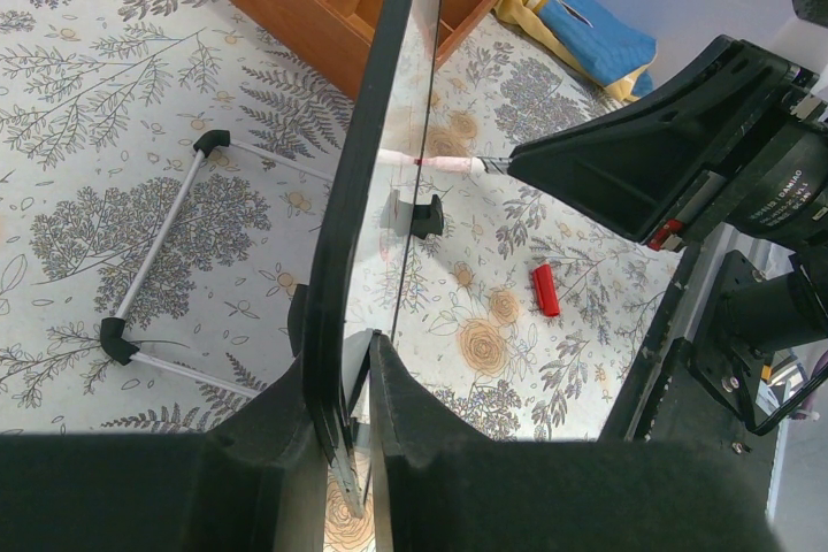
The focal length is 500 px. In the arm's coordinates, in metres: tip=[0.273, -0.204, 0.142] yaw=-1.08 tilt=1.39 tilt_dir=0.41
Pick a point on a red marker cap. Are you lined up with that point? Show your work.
Red marker cap: at (543, 281)
Where the gripper would land if it went straight down: (254, 429)
Offset right in the image ~ 0.212 m
Offset up in the image ~ 0.128 m
Image right, in the arm's axes = (cos(yaw), sin(yaw)) = (cos(-1.08), sin(-1.08)) = (0.471, -0.882)
Image up, in the arm's axes = (-sin(yaw), cos(yaw)) = (0.882, 0.471)
Move = offset right * image right + offset up * image up = 0.212 * (0.471, -0.882) + 0.128 * (0.882, 0.471) = (0.213, -0.127) m
Goal = tip + move = (0.273, -0.204) + (0.213, -0.127) = (0.486, -0.331) m
Length of the move = sqrt(0.213**2 + (-0.127)**2) = 0.248 m
Lined up (within 0.02 m)? 0.248 >= 0.02, so no
